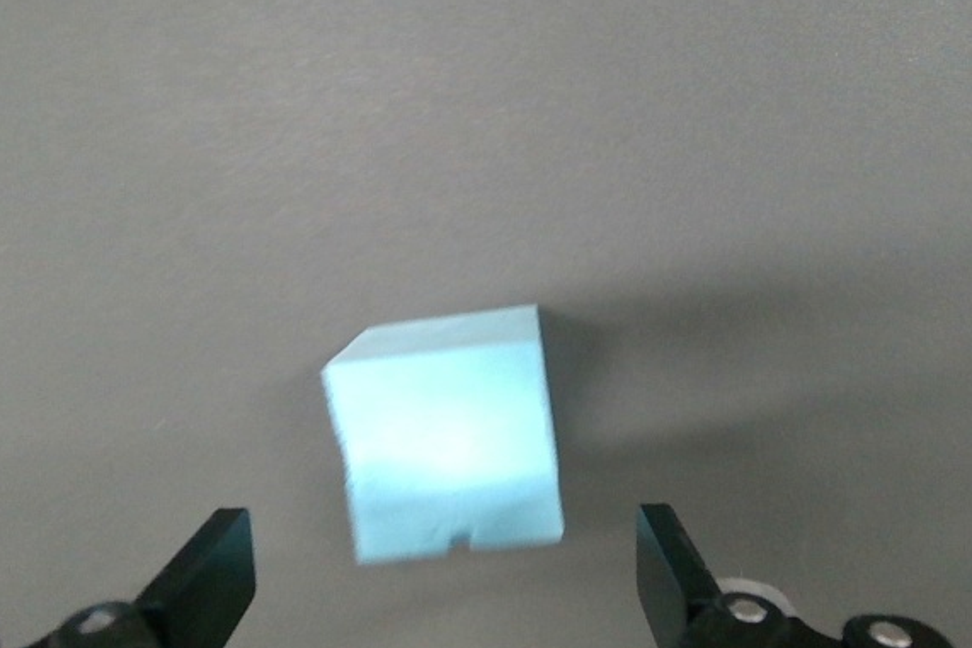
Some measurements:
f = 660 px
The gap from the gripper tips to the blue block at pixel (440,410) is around 39mm.
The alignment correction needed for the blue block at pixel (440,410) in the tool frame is 4mm left and 28mm up.
